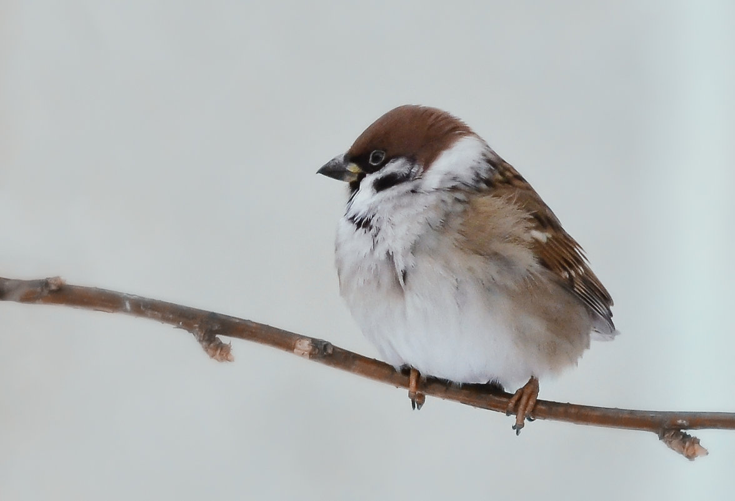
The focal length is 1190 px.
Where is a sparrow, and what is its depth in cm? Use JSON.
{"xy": [459, 259], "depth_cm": 33.9}
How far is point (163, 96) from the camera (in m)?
0.422
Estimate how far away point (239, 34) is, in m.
0.430
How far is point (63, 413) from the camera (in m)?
0.377
